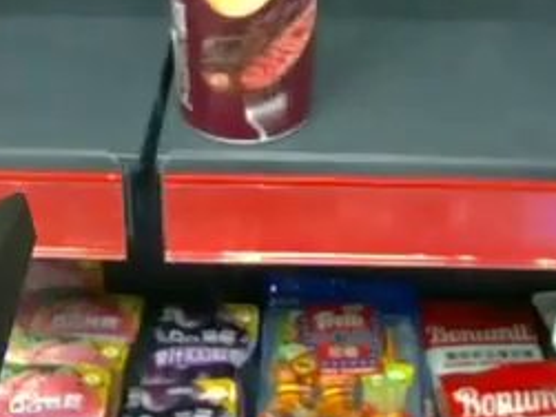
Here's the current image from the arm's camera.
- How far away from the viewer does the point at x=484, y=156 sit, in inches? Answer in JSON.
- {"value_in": 13.0}
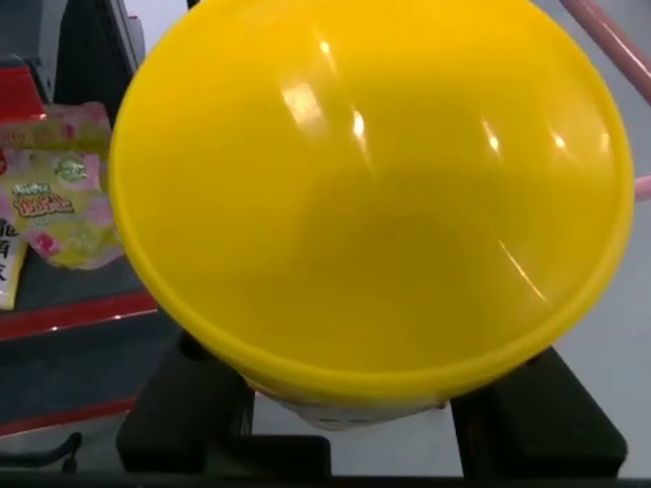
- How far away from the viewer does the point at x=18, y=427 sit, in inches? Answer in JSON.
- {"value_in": 37.5}
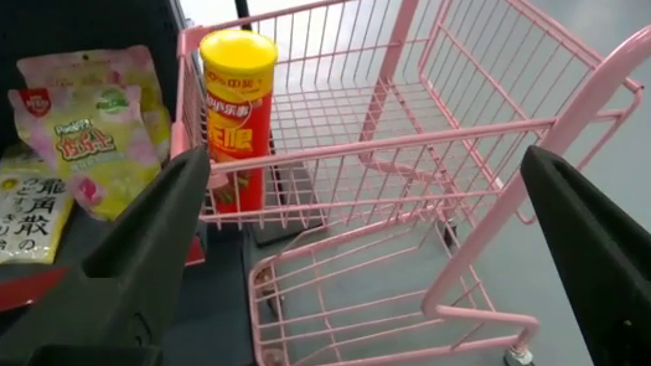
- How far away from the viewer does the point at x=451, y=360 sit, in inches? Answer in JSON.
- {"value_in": 36.6}
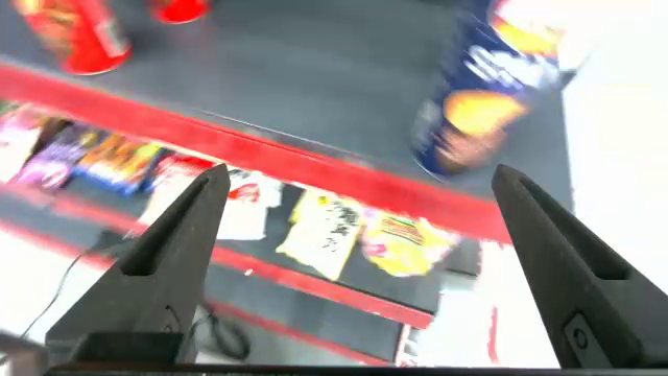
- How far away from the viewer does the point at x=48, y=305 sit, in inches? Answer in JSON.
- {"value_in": 42.2}
